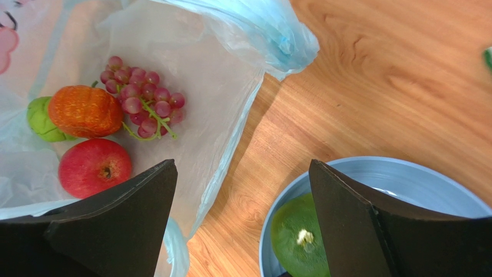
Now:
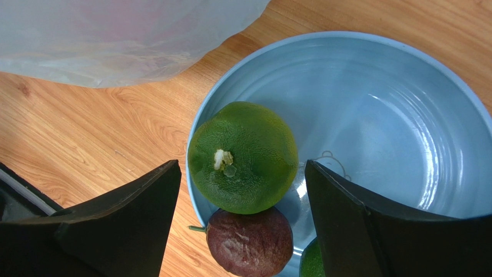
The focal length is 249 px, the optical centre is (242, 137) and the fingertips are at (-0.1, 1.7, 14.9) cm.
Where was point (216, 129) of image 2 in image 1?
[302, 213]
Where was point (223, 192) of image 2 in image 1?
[299, 263]
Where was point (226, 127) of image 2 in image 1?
[310, 214]
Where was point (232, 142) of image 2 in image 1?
[314, 226]
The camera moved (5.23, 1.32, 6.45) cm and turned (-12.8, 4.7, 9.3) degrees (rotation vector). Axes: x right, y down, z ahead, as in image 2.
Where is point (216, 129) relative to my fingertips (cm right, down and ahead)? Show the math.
Same point in image 1: (302, 213)
Lens distortion: small
Without the rotation = (302, 213) rotated by (12.8, -4.7, -9.3) degrees = (285, 146)
Parallax in x = 285 − 216 = 69 px
Pixels from centre = 285 − 242 = 43 px
Depth = (focal length × move right − pixels from centre × move ahead) / parallax = (249 × 5.23 − 43 × 6.45) / 69 = (1302.27 − 277.35) / 69 = 1024.92 / 69 = 14.9 cm
Right of the camera = (x − centre x) × depth / focal length = (216 − 242) × 14.9 / 249 = -1.6 cm
Down from the camera = (y − centre y) × depth / focal length = (129 − 137) × 14.9 / 249 = -0.5 cm
From the fingertips = (right, down, depth) − fingertips = (-1.6, -0.5, 14.9) − (-0.1, 1.7, 14.9) = (-1.5, -2.2, 0.0) cm
Would the fingertips close on that exact spot? no
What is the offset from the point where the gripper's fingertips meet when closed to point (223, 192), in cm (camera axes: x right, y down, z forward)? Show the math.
Same point in image 1: (299, 263)
Lens distortion: small
Without the rotation = (299, 263) rotated by (12.8, -4.7, -9.3) degrees = (288, 190)
Parallax in x = 288 − 223 = 65 px
Pixels from centre = 288 − 242 = 46 px
Depth = (focal length × move right − pixels from centre × move ahead) / parallax = (249 × 5.23 − 46 × 6.45) / 65 = (1302.27 − 296.7) / 65 = 1005.57 / 65 = 15.5 cm
Right of the camera = (x − centre x) × depth / focal length = (223 − 242) × 15.5 / 249 = -1.2 cm
Down from the camera = (y − centre y) × depth / focal length = (192 − 137) × 15.5 / 249 = 3.4 cm
From the fingertips = (right, down, depth) − fingertips = (-1.2, 3.4, 15.5) − (-0.1, 1.7, 14.9) = (-1.1, 1.7, 0.6) cm
Would the fingertips close on that exact spot? maybe
